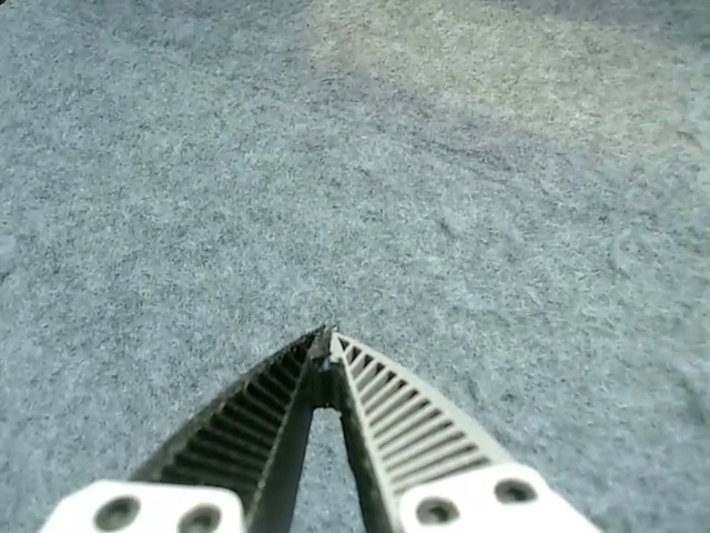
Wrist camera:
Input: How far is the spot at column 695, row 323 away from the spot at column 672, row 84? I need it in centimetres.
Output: 11 centimetres
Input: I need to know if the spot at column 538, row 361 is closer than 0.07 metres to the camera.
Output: no
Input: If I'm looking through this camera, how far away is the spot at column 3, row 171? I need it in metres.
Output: 0.27 metres
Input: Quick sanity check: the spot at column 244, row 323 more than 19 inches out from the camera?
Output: no
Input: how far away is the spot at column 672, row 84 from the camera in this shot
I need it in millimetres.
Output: 221 millimetres
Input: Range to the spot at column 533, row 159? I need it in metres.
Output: 0.22 metres
